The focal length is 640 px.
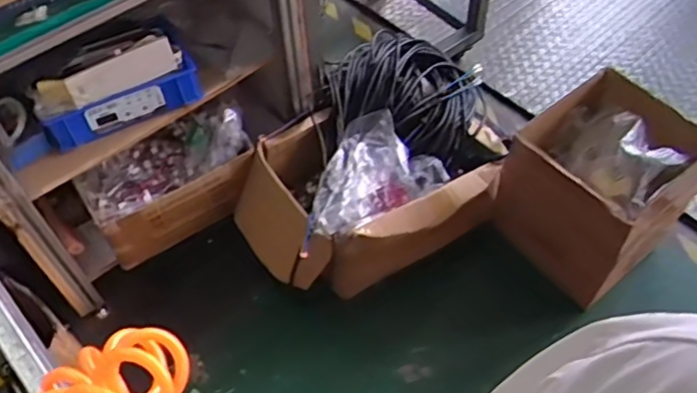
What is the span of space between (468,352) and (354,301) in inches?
11.49

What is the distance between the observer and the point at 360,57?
172.0cm

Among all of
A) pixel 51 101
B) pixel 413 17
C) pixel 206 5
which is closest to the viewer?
pixel 51 101

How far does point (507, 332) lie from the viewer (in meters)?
1.471

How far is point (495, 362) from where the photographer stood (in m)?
1.471

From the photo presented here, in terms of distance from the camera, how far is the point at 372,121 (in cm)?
153.7

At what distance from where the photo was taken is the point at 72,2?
97.6cm

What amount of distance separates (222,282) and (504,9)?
1.375 metres

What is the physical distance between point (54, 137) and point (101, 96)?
0.384 feet

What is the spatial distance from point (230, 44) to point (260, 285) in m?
0.582

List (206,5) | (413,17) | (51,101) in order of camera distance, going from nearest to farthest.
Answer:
(51,101) → (206,5) → (413,17)

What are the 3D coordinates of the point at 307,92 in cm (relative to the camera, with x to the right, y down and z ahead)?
(-9.8, -25.0, 153.9)

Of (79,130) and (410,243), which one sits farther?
(410,243)

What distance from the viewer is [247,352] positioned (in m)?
1.481

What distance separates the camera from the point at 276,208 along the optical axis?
142.3 centimetres

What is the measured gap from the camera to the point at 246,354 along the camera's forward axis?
1.476 m

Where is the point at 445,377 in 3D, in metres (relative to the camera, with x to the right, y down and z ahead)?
(0.223, 0.418, 1.476)

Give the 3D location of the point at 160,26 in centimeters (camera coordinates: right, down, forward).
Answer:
(-40.7, -36.8, 138.2)

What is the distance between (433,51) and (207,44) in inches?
24.39

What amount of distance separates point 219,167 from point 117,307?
41.7cm

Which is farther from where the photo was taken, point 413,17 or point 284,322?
point 413,17

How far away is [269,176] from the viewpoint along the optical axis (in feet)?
4.665

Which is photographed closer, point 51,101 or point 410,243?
point 51,101
